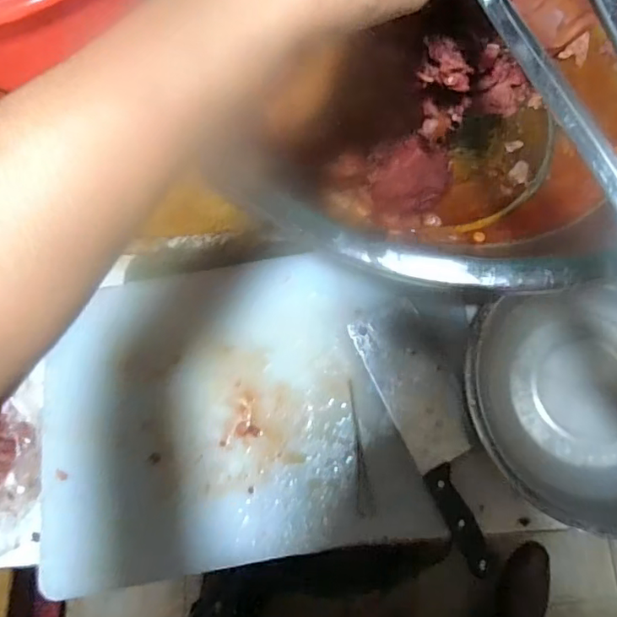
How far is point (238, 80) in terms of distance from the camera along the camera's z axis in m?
0.20

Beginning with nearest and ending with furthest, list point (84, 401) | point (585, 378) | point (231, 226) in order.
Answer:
point (585, 378) < point (84, 401) < point (231, 226)

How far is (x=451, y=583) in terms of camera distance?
119.3cm

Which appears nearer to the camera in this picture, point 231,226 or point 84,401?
point 84,401

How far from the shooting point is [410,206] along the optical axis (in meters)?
0.59

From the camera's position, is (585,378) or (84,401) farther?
(84,401)

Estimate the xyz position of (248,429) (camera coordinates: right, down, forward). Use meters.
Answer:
(-0.062, 0.131, 0.623)

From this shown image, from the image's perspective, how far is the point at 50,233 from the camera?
0.20 meters

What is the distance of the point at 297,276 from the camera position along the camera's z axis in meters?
0.69

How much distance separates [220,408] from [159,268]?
0.20m

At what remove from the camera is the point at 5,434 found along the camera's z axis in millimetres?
671

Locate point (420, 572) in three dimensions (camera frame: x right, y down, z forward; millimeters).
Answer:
(257, 583, 1235)

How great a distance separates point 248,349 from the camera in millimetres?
653

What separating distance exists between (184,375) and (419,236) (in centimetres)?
32.0

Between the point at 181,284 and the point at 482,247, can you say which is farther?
the point at 181,284

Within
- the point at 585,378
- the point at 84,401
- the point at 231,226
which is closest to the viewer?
the point at 585,378

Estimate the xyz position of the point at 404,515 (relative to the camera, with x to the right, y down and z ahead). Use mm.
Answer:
(105, 216, 582)

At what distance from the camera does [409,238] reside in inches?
24.89

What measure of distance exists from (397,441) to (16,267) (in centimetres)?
46.9

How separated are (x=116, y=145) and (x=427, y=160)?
42.4 cm

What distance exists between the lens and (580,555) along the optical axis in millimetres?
1158

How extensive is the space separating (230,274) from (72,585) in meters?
0.36

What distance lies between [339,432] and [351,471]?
0.04 m
